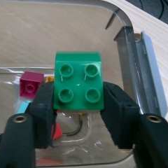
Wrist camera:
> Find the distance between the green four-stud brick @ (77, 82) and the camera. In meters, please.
Its depth is about 0.096 meters.
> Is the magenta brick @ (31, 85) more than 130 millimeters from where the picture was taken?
yes
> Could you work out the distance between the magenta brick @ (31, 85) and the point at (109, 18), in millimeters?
Somewhere around 143 millimeters.
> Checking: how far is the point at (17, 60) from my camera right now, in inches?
Looks like 9.9 inches.
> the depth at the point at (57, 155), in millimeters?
Maybe 221 millimeters.
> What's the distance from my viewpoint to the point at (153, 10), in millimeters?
Somewhere near 1289 millimeters.
